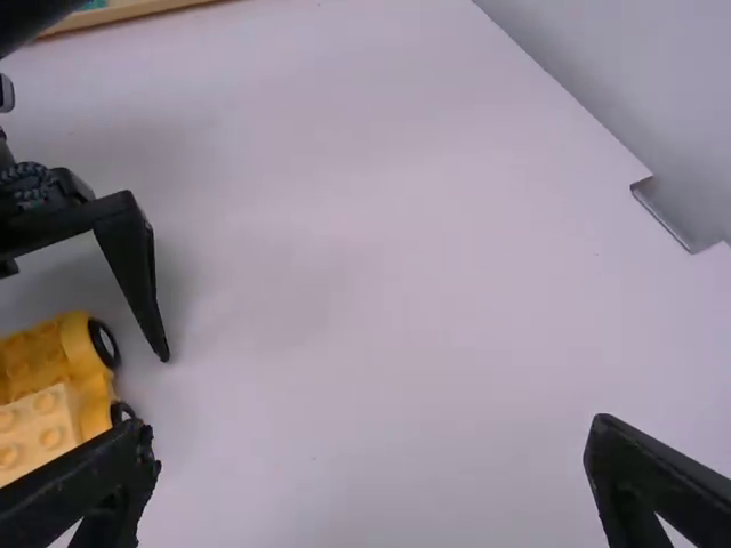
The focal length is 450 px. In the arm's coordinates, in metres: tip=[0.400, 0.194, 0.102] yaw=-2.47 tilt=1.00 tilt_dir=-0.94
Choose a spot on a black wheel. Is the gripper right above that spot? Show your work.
Black wheel: pixel (103, 339)
Where the gripper would land: (352, 503)
Error right in the picture ≈ -0.132 m
Error up in the picture ≈ 0.074 m
Picture right, in the arm's axes = (cos(yaw), sin(yaw)) = (cos(-2.47), sin(-2.47)) = (-0.783, -0.622)
Picture up, in the arm's axes = (-sin(yaw), cos(yaw)) = (0.622, -0.783)
Move = error right · picture right + error up · picture up = -0.132 · (-0.783, -0.622) + 0.074 · (0.622, -0.783) = (0.149, 0.024) m
New position = tip + move = (0.400, 0.194) + (0.149, 0.024) = (0.549, 0.218) m
Distance to move = √(0.149² + 0.024²) = 0.151 m
Lined up (within 0.02 m)? 0.151 ≥ 0.02, so no
